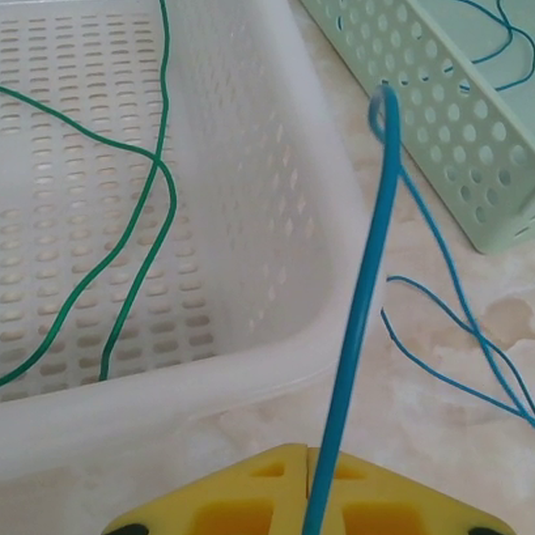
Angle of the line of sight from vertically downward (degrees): 31
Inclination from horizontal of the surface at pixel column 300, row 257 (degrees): 79
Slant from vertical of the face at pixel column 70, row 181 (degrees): 88
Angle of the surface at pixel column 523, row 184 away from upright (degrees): 9
